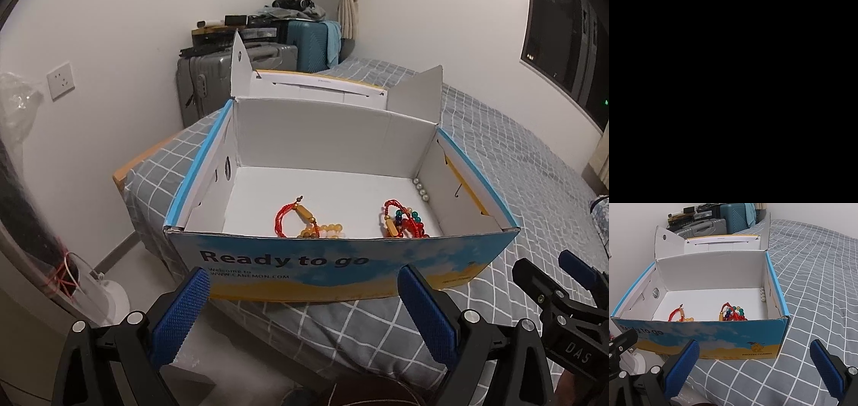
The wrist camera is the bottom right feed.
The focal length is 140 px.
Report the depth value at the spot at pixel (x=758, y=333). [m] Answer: That's 0.182 m.
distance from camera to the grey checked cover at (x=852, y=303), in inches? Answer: The camera is 12.1 in from the grey checked cover at (x=852, y=303).
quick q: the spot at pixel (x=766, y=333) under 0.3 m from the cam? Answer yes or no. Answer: Yes.
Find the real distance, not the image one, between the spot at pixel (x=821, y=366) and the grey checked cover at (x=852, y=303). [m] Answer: My estimate is 0.385 m.
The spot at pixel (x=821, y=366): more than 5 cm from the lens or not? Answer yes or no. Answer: Yes.
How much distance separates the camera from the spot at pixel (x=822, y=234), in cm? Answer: 80.5 cm or so.
